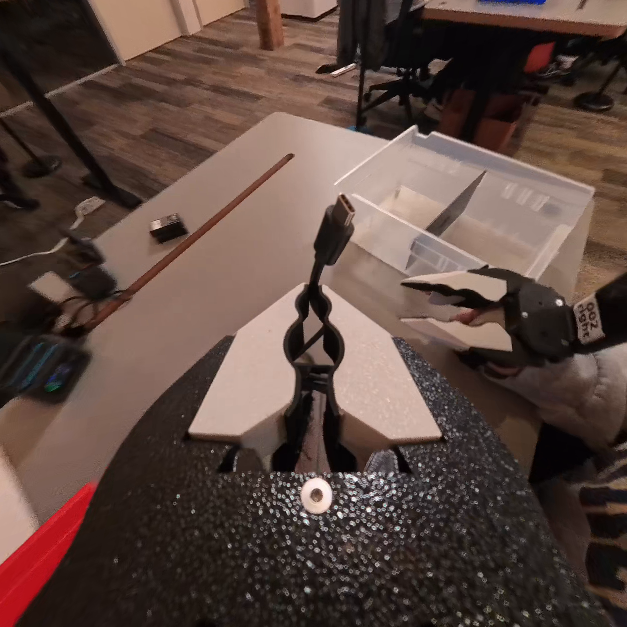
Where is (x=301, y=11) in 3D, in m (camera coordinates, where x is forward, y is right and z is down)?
(3.252, -0.151, -3.736)

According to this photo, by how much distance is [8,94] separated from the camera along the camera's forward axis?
7.987 feet

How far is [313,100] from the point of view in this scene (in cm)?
221.7

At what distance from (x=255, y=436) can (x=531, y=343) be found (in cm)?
27.5

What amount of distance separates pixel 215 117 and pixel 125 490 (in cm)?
278.1

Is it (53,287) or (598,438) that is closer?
(598,438)

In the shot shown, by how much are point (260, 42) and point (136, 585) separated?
433.2 cm

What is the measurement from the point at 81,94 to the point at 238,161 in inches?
132.08

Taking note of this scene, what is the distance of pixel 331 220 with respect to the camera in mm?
106

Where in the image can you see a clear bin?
[475,210]

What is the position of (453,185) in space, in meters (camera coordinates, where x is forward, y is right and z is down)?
(0.468, 0.249, -0.227)

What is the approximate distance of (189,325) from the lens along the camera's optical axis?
397 millimetres

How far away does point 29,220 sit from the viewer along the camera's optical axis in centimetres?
162.5

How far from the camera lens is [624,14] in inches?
39.11

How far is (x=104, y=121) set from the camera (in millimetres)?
2244

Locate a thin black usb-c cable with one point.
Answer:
[315,271]

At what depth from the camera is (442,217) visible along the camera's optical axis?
0.39 meters

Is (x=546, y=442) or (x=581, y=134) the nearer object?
(x=546, y=442)

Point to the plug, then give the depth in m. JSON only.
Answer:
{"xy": [334, 234], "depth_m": 0.108}
